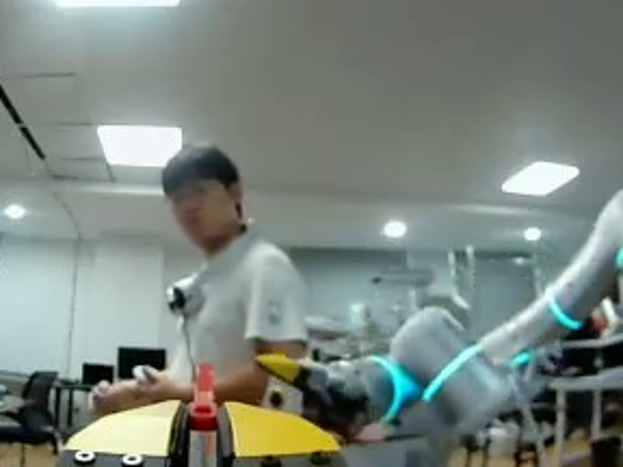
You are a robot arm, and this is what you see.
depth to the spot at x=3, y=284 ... 443.4 cm
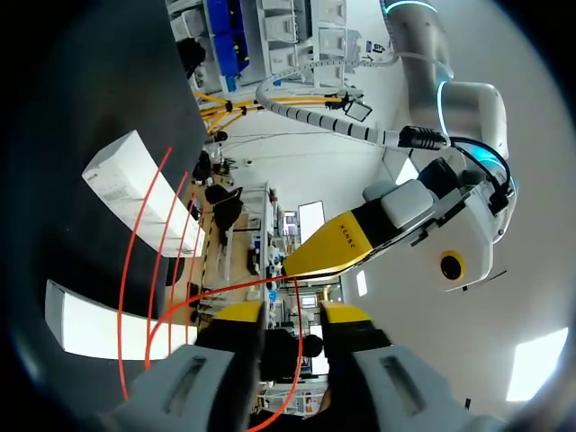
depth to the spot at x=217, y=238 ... 245.4 cm
